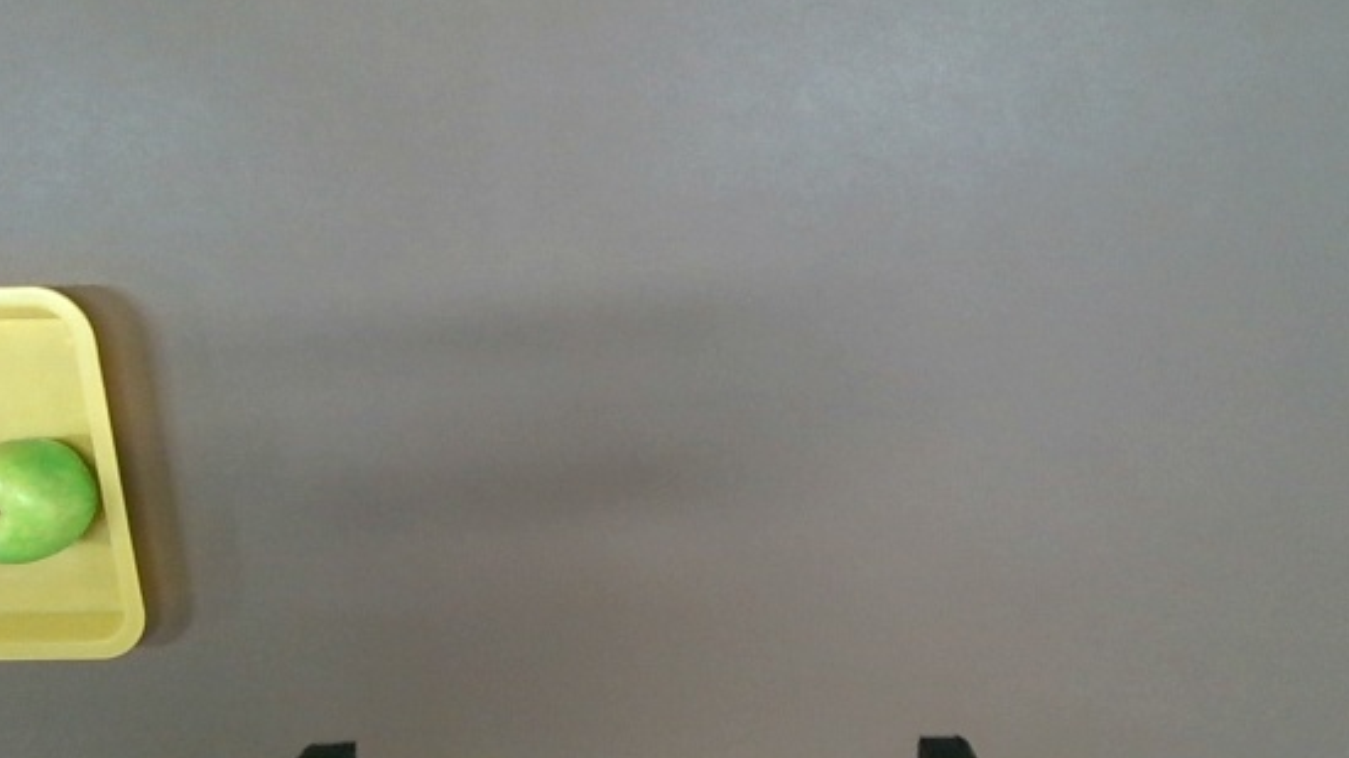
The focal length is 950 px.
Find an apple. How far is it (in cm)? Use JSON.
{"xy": [23, 499], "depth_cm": 59.7}
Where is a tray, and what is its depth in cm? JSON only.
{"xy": [11, 614], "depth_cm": 68.8}
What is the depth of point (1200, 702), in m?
0.671
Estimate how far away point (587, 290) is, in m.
0.623
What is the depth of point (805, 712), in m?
0.686
